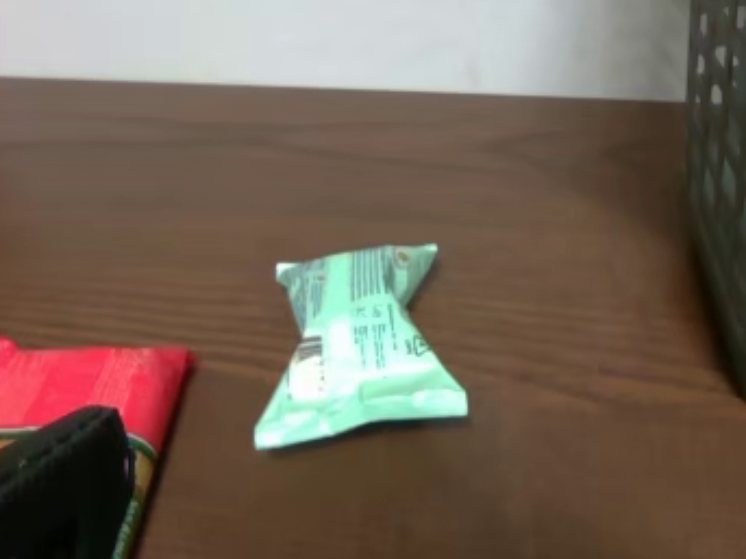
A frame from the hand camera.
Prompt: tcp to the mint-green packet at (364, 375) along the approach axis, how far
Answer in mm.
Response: ~164 millimetres.

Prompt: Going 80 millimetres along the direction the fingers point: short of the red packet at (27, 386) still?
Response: Yes.

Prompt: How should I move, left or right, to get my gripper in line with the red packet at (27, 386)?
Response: Left.

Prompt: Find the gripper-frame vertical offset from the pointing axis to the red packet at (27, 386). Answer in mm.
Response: 130 millimetres down.

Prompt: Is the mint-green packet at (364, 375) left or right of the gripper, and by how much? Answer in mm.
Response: 41 millimetres left.

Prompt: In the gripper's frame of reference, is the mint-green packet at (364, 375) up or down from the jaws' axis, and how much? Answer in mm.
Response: 125 millimetres down.

